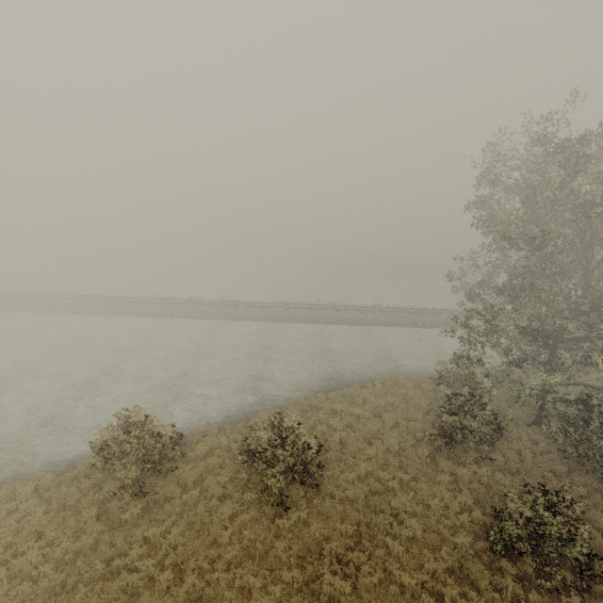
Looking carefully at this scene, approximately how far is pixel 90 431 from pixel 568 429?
21.1 m

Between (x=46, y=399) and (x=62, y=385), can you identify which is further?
(x=62, y=385)

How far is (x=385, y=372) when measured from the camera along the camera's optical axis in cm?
2212

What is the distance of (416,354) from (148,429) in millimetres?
21179

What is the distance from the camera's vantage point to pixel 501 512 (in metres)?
9.99

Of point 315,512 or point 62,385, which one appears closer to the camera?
point 315,512

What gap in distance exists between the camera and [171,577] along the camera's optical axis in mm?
8570

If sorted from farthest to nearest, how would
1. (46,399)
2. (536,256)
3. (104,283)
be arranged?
(104,283) > (46,399) > (536,256)

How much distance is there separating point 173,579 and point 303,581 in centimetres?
380

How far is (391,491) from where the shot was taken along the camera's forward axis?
12164mm

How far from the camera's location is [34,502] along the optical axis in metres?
10.5

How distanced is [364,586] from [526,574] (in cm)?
516

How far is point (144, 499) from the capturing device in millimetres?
10633

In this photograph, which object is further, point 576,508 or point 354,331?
point 354,331

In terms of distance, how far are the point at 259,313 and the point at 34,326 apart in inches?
822

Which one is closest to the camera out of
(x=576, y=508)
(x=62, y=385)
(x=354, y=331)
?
(x=576, y=508)

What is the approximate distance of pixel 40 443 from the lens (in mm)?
13867

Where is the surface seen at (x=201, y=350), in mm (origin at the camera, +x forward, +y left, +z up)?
(24422, 8128, -4007)

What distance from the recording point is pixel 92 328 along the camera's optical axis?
28.1 meters

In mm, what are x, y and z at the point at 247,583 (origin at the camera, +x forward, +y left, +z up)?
(8711, 1565, -8153)
